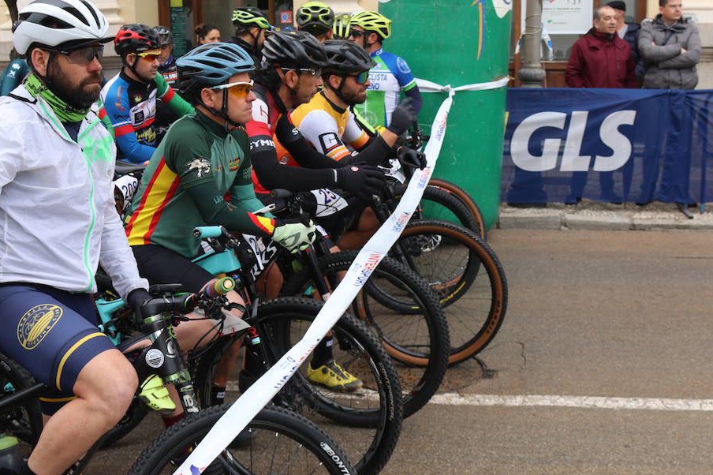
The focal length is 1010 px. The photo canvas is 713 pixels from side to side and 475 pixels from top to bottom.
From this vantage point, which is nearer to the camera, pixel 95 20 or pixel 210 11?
pixel 95 20

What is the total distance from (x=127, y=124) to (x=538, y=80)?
19.2 feet

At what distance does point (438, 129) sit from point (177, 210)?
3.15 meters

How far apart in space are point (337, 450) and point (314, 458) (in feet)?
0.85

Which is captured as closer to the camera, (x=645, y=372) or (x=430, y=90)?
(x=645, y=372)

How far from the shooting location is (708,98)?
32.5 ft

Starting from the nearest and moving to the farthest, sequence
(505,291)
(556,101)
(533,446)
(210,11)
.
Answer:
(533,446), (505,291), (556,101), (210,11)

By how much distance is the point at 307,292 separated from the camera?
16.0 feet

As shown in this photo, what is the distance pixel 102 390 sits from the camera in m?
3.02

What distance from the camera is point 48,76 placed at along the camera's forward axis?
10.7ft

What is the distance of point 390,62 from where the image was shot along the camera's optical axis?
7.92 meters

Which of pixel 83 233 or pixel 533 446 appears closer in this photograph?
pixel 83 233

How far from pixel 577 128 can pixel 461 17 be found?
91.5 inches

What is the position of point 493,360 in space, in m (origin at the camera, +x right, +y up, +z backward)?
(0.81, -0.72, -5.95)

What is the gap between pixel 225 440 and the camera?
2854 millimetres

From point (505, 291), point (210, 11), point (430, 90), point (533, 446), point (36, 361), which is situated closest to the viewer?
point (36, 361)

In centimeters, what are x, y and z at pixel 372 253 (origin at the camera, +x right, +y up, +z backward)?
(7, -7, -438)

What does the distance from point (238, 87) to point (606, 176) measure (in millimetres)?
6589

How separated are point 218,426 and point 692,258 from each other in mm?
6453

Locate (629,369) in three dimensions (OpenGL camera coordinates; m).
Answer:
(1.55, -0.75, -5.75)

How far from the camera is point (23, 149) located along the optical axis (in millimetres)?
3116

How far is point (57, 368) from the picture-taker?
3070 millimetres

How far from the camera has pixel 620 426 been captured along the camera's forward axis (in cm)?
494
